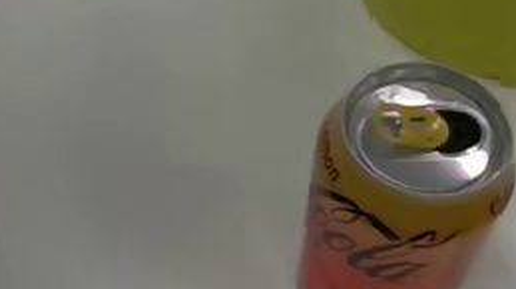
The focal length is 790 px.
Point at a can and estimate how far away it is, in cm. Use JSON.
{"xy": [403, 214], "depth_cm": 24.2}
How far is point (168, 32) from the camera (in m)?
0.456
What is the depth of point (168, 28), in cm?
45.8
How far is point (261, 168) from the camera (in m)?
0.399
